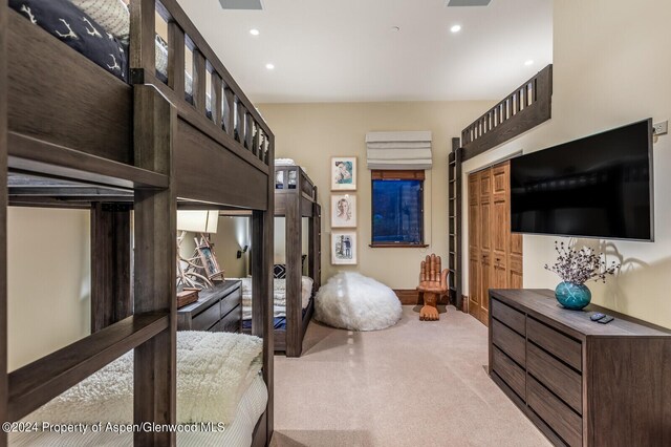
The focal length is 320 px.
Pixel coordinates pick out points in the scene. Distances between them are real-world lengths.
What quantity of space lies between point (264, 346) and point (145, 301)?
1134mm

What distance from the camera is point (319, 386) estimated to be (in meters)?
2.45

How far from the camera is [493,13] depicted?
2926 millimetres

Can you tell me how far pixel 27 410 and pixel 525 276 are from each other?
136 inches

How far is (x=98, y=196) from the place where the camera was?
4.38 ft

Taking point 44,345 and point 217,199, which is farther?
point 44,345

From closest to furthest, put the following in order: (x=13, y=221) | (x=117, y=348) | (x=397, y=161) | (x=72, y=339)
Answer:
(x=117, y=348)
(x=13, y=221)
(x=72, y=339)
(x=397, y=161)

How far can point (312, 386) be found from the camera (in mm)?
2447

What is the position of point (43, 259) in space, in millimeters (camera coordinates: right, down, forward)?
(-1628, 202, 1804)

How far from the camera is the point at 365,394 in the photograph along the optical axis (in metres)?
2.34

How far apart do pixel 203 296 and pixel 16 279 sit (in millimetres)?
1008

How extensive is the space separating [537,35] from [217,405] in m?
4.13

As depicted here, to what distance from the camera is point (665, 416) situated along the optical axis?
1542 millimetres

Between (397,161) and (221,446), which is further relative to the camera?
(397,161)

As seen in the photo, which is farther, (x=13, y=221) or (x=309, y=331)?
(x=309, y=331)

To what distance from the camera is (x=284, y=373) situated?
2.66 m

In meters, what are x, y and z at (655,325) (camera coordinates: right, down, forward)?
(1.69, 0.54, 1.71)

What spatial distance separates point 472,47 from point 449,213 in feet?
7.58

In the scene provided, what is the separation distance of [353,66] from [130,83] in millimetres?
3589

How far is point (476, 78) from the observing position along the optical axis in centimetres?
420

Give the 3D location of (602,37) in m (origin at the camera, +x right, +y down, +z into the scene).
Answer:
(1.78, -1.24, 2.16)

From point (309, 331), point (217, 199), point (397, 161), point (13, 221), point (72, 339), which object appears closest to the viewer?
point (217, 199)

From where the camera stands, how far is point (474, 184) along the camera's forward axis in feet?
14.2
